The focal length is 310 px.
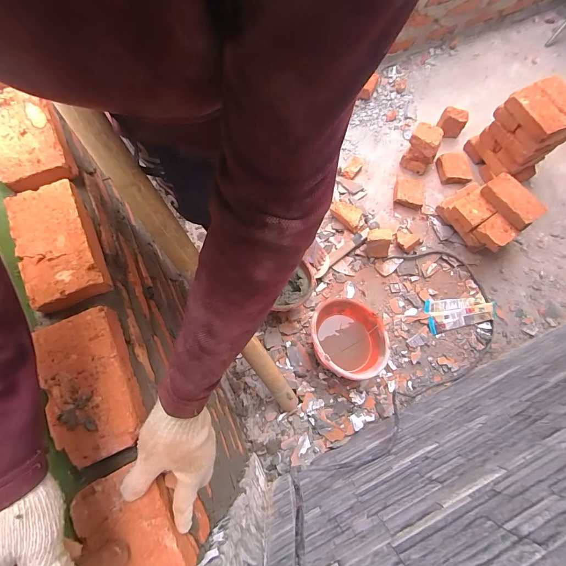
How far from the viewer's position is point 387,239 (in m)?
1.08

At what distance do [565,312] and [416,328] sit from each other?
56.1cm

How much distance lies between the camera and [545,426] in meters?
0.52

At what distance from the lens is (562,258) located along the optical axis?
1.21 meters

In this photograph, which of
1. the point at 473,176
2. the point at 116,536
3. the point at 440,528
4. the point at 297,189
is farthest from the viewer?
the point at 473,176

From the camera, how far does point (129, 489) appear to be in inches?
14.01

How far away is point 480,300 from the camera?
1136mm

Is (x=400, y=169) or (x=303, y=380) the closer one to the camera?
(x=303, y=380)

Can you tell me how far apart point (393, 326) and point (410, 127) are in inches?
35.39

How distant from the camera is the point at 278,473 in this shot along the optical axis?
3.058 feet

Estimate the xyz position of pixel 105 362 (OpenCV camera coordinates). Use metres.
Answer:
(-0.236, 0.105, 0.418)

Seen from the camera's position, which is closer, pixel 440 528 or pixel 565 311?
pixel 440 528

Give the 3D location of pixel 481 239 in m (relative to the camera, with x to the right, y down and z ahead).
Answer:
(0.709, -0.154, 1.125)

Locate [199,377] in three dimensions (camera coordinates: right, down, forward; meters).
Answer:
(-0.087, 0.098, 0.326)

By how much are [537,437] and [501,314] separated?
774 mm

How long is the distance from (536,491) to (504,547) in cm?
9.9

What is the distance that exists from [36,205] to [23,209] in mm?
18

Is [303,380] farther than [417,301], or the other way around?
[417,301]

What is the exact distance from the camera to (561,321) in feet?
3.68

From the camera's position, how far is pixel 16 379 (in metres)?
0.26

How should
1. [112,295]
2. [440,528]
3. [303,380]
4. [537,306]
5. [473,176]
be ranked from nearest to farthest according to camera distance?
[440,528] < [112,295] < [303,380] < [537,306] < [473,176]

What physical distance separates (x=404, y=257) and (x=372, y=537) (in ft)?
3.05

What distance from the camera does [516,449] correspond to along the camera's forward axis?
0.50 metres
